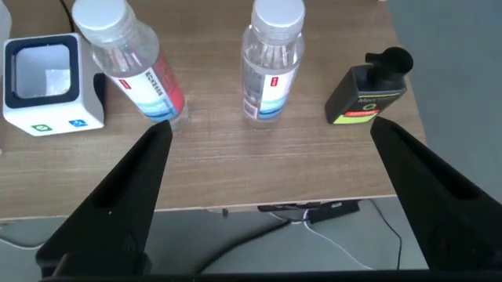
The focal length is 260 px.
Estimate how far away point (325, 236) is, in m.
1.024
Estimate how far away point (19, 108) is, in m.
0.309
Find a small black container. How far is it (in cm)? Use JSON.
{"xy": [365, 89], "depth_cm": 29.2}
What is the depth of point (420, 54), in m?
1.253
